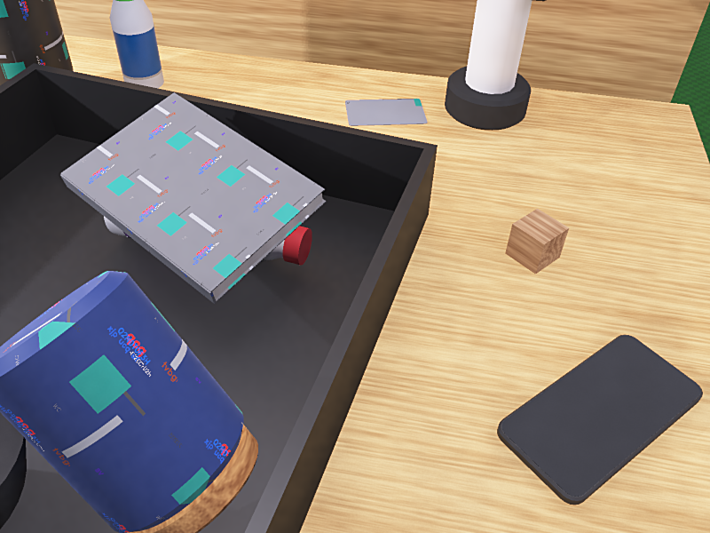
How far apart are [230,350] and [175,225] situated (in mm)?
101

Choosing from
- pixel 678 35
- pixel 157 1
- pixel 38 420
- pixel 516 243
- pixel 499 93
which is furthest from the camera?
pixel 157 1

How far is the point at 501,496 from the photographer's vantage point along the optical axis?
413 millimetres

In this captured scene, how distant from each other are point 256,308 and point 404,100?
353 mm

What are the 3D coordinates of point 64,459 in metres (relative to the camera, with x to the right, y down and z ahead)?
(-0.134, 0.089, 0.308)

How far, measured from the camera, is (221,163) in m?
0.525

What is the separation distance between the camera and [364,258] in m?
0.562

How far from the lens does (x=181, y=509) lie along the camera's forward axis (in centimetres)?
32.1

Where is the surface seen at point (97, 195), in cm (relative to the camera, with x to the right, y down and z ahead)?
(-19.7, -5.4, 51.1)

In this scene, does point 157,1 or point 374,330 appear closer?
point 374,330

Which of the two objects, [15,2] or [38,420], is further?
[15,2]

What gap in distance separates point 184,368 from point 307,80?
0.534m

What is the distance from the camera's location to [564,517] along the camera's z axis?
404 mm

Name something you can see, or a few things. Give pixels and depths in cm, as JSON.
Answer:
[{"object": "cube", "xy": [536, 241], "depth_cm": 54.1}, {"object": "card", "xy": [385, 112], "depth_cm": 74.0}, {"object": "jar", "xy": [126, 410], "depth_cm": 30.4}, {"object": "book", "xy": [194, 194], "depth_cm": 50.9}]

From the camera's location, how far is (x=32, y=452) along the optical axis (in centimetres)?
42.3

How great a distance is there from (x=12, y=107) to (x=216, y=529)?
0.448 m

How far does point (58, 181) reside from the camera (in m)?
0.629

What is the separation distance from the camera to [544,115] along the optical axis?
747mm
